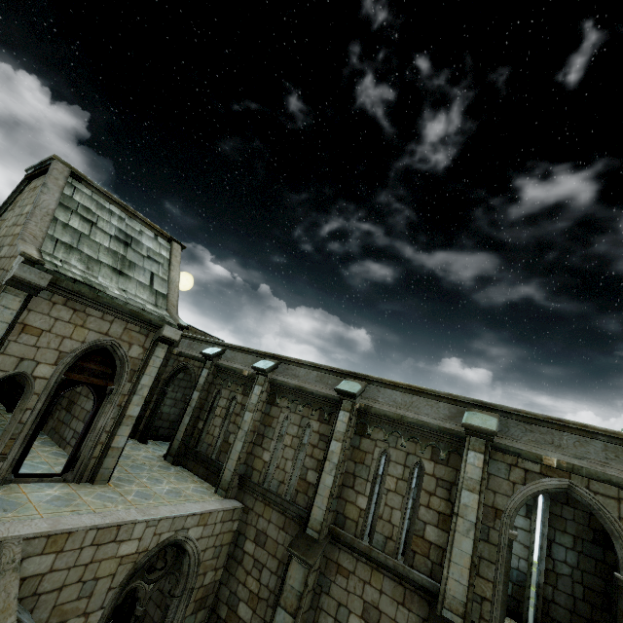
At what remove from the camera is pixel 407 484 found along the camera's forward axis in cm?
857

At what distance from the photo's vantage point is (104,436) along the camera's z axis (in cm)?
887

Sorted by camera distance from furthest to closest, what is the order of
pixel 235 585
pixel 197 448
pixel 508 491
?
pixel 197 448
pixel 235 585
pixel 508 491

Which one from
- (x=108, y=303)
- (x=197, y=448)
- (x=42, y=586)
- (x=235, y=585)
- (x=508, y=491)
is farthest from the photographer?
(x=197, y=448)

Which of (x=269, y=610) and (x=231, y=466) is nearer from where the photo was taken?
(x=269, y=610)

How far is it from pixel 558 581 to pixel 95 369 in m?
14.1

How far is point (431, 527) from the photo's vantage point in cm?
794

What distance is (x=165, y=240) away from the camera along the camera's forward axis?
12055 mm

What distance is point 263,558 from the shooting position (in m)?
9.61

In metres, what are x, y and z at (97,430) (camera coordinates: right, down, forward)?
(-5.98, 3.33, 8.71)

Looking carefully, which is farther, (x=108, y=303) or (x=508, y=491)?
(x=108, y=303)

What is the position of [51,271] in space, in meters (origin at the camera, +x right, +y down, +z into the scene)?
(-6.00, -0.93, 7.18)

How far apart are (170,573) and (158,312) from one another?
7.45 metres

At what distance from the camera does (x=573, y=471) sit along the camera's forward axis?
22.6 feet

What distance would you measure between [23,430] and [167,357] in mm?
8055

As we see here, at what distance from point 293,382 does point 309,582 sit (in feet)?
18.4

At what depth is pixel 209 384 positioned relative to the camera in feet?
44.4

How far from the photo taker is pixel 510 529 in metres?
7.09

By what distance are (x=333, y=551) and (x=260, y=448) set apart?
394 cm

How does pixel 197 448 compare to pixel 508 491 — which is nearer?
pixel 508 491

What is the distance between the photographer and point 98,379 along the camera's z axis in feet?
28.6

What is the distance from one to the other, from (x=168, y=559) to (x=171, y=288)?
814cm

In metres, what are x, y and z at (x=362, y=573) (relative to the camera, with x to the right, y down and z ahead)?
(1.35, 6.92, 8.21)
